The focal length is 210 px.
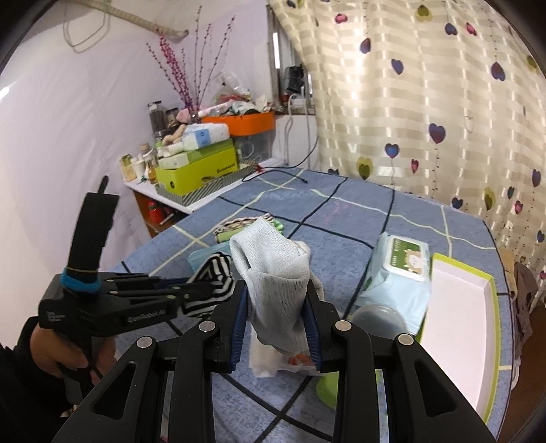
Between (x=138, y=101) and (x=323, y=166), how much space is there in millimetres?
1025

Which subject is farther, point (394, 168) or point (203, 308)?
point (394, 168)

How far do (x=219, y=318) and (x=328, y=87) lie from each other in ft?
2.307

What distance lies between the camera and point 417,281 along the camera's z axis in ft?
0.689

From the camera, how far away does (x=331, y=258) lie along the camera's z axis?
0.357 metres

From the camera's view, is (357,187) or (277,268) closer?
(277,268)

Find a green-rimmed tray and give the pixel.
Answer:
(457, 324)

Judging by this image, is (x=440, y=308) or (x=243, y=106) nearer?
(x=440, y=308)

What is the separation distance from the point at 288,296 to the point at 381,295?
0.183 meters

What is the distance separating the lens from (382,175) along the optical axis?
22.73 inches

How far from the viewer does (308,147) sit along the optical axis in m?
0.786

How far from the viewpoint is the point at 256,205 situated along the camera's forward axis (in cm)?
52.7

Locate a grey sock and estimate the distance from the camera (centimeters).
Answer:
(273, 269), 11.0 centimeters

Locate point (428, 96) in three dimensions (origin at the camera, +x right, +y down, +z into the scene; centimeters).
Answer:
(47.2, -40.9, 40.2)

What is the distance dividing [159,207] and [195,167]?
54.1cm

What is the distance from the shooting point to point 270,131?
0.834 meters

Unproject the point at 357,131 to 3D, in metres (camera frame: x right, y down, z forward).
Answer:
(0.269, -0.318, 0.574)

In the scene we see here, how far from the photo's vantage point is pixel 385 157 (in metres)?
0.542

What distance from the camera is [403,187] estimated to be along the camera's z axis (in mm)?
565
